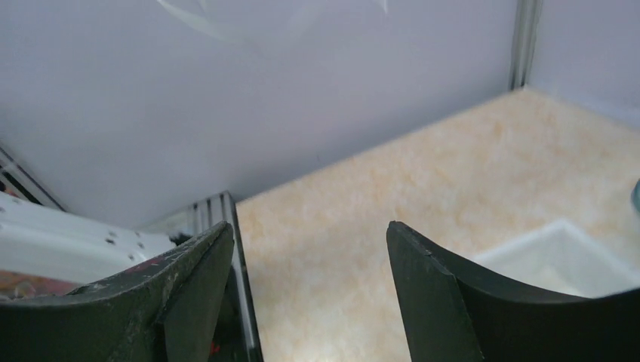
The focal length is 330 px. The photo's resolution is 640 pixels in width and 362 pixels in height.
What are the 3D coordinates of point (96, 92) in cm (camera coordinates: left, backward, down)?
(36.5, -52.6, -14.8)

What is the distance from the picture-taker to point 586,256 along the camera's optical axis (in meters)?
0.35

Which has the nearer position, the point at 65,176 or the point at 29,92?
the point at 29,92

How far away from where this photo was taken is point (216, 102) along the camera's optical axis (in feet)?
1.95

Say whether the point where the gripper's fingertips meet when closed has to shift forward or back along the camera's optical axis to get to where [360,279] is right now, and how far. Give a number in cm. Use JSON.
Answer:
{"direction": "forward", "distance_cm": 31.7}

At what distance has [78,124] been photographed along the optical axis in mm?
542

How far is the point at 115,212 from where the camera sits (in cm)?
65.0

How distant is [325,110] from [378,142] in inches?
6.32

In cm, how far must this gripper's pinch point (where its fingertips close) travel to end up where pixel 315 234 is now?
41.0

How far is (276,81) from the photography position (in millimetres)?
609

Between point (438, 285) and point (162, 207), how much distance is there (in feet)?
2.27

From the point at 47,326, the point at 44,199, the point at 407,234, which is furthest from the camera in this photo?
the point at 44,199

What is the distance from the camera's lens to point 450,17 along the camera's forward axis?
0.65 m

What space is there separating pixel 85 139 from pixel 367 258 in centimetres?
51.7

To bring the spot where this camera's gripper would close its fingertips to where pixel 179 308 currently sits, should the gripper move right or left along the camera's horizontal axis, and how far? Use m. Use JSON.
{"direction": "left", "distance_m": 0.035}

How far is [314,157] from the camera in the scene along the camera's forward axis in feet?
2.38

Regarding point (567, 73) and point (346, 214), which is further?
point (567, 73)

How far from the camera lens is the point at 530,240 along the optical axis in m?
0.36

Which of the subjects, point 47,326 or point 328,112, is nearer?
point 47,326

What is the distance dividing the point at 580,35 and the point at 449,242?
493 millimetres

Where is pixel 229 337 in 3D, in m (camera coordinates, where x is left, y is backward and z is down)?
(0.123, -0.441, 0.210)

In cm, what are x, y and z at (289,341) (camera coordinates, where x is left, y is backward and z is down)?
(4.0, -42.2, 20.6)

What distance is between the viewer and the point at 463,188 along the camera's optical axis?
1.804 feet

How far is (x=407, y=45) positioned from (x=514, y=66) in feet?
0.97

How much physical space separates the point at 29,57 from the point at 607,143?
92.3cm

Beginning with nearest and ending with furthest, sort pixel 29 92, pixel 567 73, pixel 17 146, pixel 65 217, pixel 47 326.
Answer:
1. pixel 47 326
2. pixel 65 217
3. pixel 29 92
4. pixel 17 146
5. pixel 567 73

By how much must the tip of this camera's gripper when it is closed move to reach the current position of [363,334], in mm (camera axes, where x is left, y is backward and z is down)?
(-58, -257, 168)
